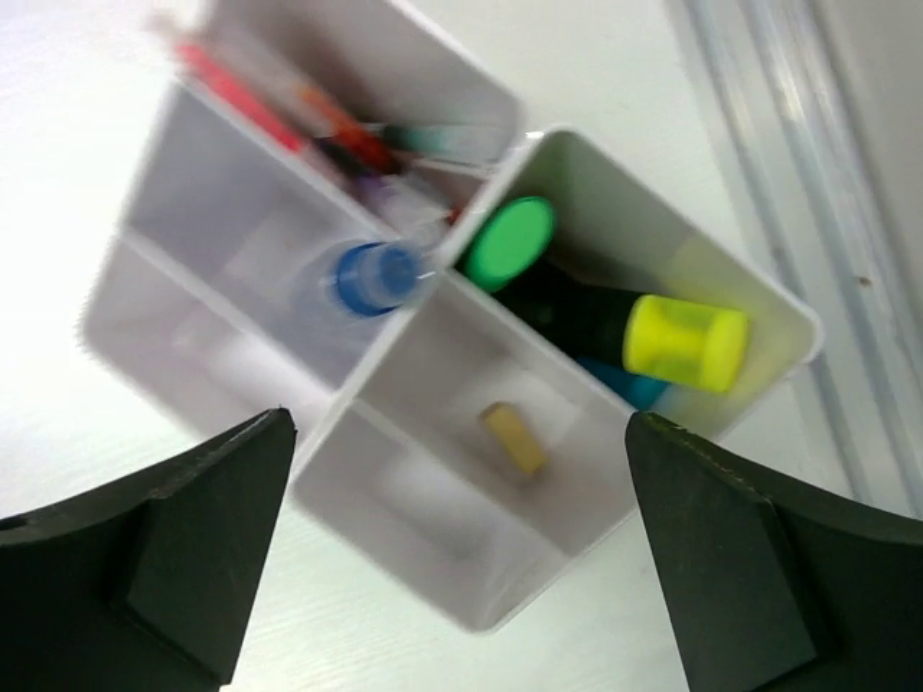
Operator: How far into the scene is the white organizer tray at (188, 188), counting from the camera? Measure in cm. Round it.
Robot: 19
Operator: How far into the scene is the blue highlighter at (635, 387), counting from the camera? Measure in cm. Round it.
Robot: 20
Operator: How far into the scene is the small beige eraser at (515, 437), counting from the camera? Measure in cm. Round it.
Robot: 26
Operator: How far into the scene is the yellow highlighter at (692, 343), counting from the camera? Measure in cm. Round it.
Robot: 17
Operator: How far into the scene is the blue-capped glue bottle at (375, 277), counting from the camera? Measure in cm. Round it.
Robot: 15
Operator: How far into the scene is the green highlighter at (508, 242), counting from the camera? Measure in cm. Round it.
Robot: 15
